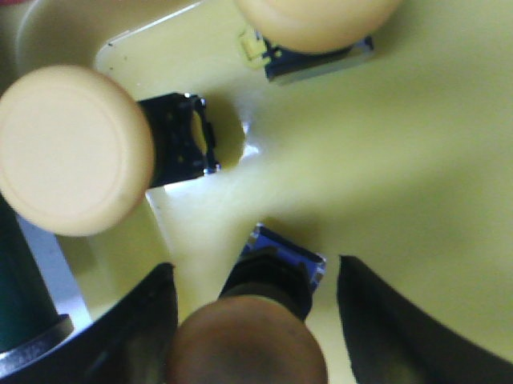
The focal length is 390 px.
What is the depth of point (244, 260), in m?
0.150
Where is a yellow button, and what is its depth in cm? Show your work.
Location: (77, 155)
Edges: (77, 66), (77, 235)
Apparent span = 235 - 66 = 169 px
Actual span ≈ 3.8 cm
Distance = focal length × actual span / apparent span = 390 × 3.8 / 169 = 8.8 cm
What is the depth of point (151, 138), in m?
0.089
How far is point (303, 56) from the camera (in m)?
0.119
